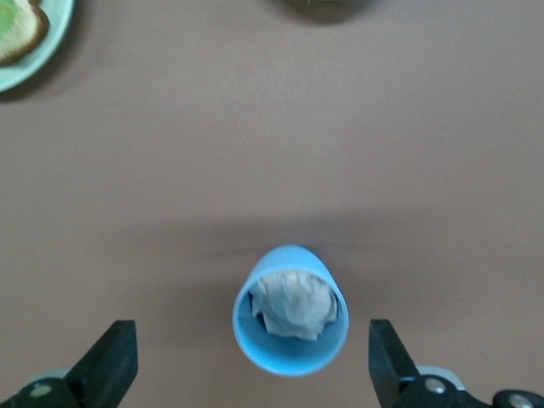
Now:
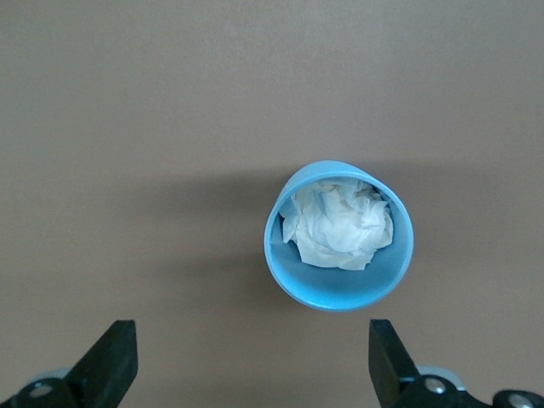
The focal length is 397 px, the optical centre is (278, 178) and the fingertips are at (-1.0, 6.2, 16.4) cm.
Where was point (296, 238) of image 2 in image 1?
[262, 312]
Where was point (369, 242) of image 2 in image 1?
[320, 316]
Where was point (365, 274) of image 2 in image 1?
[315, 346]
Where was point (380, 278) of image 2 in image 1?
[325, 349]
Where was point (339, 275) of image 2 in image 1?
[295, 347]
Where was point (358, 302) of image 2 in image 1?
[309, 368]
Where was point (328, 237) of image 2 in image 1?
[287, 313]
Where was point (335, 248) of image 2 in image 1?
[292, 321]
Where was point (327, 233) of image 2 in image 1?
[286, 309]
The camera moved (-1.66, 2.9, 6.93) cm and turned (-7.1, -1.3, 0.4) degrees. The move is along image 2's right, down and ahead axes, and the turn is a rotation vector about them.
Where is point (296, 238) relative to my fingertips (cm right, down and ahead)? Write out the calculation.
In image 1: (262, 312)
Lens distortion: small
Corrected for the turn = (262, 312) rotated by (7.1, 1.3, -0.4) degrees = (272, 259)
Disparity in x = 272 - 296 = -24 px
Pixels from centre = 272 - 278 = -6 px
Depth = (focal length × move right - pixels from centre × move ahead) / disparity = (397 × (-1.66) - (-6) × 6.93) / (-24) = (-659.02 - (-41.58)) / (-24) = -617.44 / (-24) = 25.7 cm
Right of the camera = (x - centre x) × depth / focal length = (296 - 278) × 25.7 / 397 = 1.2 cm
Down from the camera = (y - centre y) × depth / focal length = (238 - 178) × 25.7 / 397 = 3.9 cm
Offset = (right, down, depth) - fingertips = (1.2, 3.9, 25.7) - (-1.0, 6.2, 16.4) = (2.2, -2.3, 9.3) cm
Between the fingers? no
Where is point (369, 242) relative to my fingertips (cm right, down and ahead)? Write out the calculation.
In image 1: (320, 316)
Lens distortion: small
Corrected for the turn = (320, 316) rotated by (7.1, 1.3, -0.4) degrees = (328, 263)
Disparity in x = 328 - 369 = -41 px
Pixels from centre = 328 - 278 = 50 px
Depth = (focal length × move right - pixels from centre × move ahead) / disparity = (397 × (-1.66) - 50 × 6.93) / (-41) = (-659.02 - 346.5) / (-41) = -1005.52 / (-41) = 24.5 cm
Right of the camera = (x - centre x) × depth / focal length = (369 - 278) × 24.5 / 397 = 5.6 cm
Down from the camera = (y - centre y) × depth / focal length = (242 - 178) × 24.5 / 397 = 3.9 cm
Offset = (right, down, depth) - fingertips = (5.6, 3.9, 24.5) - (-1.0, 6.2, 16.4) = (6.6, -2.3, 8.1) cm
Between the fingers? no
